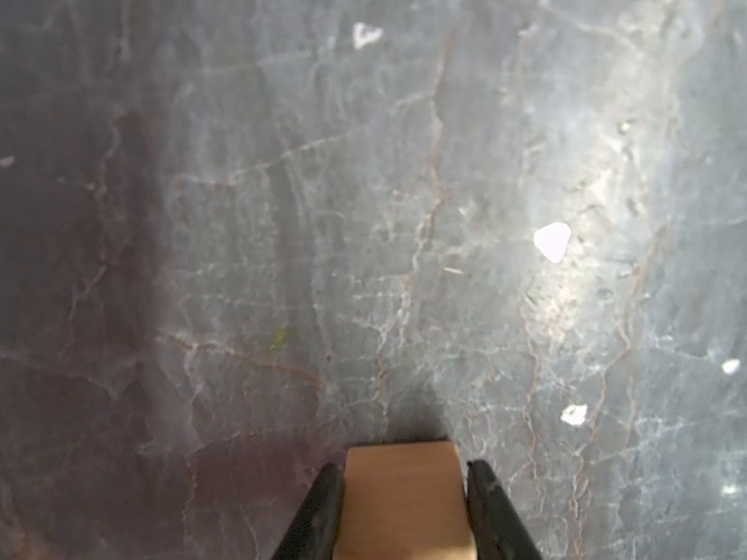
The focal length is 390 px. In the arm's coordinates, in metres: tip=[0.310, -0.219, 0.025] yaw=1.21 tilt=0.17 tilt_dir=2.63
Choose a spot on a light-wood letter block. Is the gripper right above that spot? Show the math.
Light-wood letter block: pixel (404, 511)
Spot straight below the gripper: (405, 481)
Error right in the image: about 0.000 m
Error up in the image: about 0.003 m
Image right, in the arm's axes = (cos(yaw), sin(yaw)) = (cos(1.21), sin(1.21)) = (0.353, 0.936)
Image up, in the arm's axes = (-sin(yaw), cos(yaw)) = (-0.936, 0.353)
Move = error right * image right + error up * image up = 0.000 * (0.353, 0.936) + 0.003 * (-0.936, 0.353) = (-0.003, 0.001) m
New position = tip + move = (0.310, -0.219) + (-0.003, 0.001) = (0.307, -0.218) m
Distance to move = sqrt((-0.003)^2 + 0.001^2) = 0.003 m
Lined up (within 0.02 m)? 0.003 < 0.02, so yes
